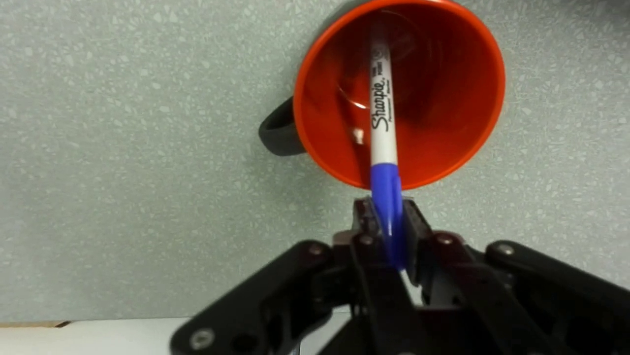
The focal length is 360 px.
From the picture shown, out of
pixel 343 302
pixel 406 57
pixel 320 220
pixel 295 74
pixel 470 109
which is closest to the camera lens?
pixel 343 302

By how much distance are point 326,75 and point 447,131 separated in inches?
2.95

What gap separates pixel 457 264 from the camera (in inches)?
4.18

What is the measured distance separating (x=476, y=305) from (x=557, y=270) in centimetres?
3.9

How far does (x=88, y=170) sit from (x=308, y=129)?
21.4 cm

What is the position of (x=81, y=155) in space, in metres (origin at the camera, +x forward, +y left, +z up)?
(0.280, 0.182, 0.018)

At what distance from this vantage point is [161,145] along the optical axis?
0.27 m

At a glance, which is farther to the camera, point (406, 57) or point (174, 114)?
point (174, 114)

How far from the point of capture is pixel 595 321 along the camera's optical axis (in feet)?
0.31

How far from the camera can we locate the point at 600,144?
0.815 feet

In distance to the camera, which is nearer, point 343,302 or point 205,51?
point 343,302

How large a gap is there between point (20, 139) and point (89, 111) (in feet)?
0.22

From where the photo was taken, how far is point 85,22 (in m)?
0.22

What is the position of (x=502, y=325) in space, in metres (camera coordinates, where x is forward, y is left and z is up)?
(0.079, -0.041, -0.032)

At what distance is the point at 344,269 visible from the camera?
0.396 ft

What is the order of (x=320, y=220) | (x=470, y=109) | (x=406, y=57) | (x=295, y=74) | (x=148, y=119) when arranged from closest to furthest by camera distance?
(x=470, y=109)
(x=406, y=57)
(x=295, y=74)
(x=148, y=119)
(x=320, y=220)

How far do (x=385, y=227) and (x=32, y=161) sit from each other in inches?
11.32

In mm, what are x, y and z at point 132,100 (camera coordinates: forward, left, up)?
(252, 129, 54)

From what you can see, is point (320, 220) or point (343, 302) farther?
point (320, 220)

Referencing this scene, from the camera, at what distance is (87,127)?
0.27m

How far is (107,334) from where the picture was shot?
2.273ft

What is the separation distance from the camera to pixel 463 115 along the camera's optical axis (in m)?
0.18

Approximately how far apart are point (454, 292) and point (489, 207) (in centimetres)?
21.3
